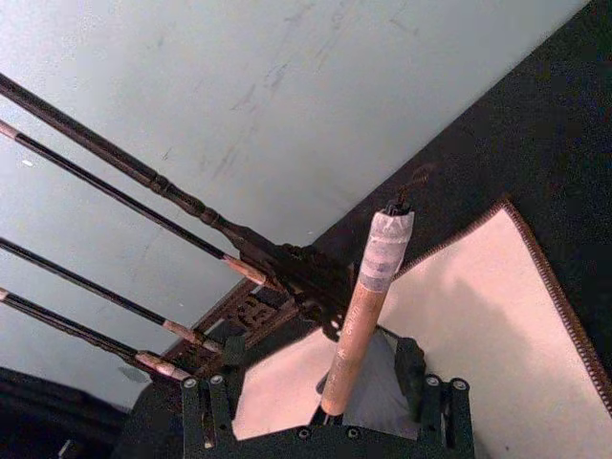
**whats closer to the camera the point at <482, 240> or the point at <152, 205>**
The point at <482, 240>.

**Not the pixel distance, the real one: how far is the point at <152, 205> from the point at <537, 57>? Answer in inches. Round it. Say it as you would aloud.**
Eighteen inches.

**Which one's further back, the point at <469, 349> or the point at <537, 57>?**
The point at <537, 57>.

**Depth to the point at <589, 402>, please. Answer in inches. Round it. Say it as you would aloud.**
Seven inches.

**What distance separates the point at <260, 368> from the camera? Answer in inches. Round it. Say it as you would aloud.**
Seventeen inches.

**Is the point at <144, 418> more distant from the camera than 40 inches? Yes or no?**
No.

